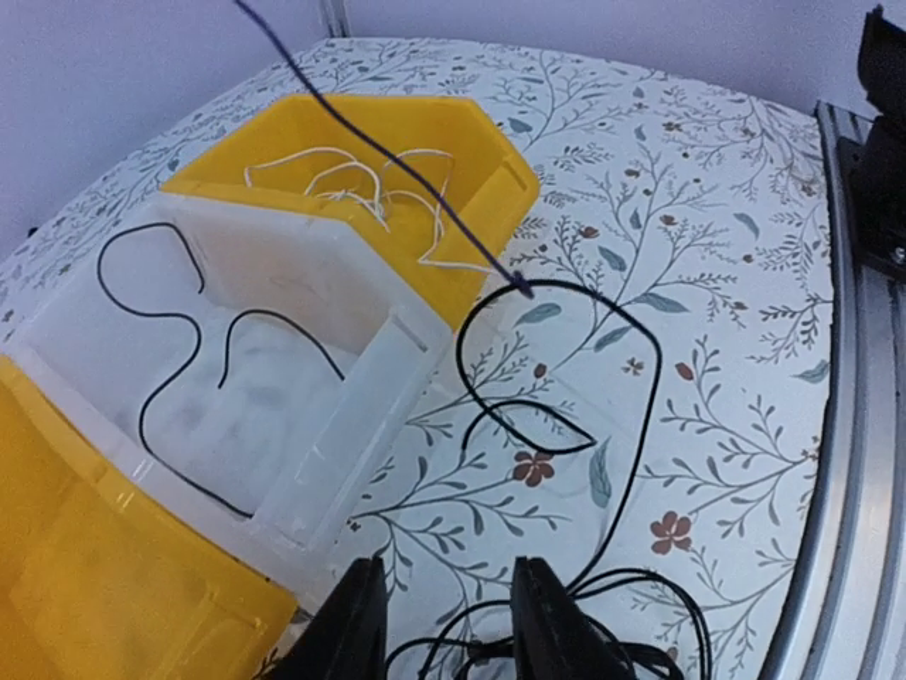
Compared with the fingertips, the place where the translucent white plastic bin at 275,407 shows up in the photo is higher.
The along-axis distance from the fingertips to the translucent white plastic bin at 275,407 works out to 12.2cm.
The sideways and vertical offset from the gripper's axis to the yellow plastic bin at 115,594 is 15.2cm left and 8.9cm down.
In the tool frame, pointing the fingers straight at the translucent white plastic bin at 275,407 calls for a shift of 8.4cm left and 4.0cm down.
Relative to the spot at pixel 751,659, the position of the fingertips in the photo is higher.
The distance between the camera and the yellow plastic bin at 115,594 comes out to 16.1cm.
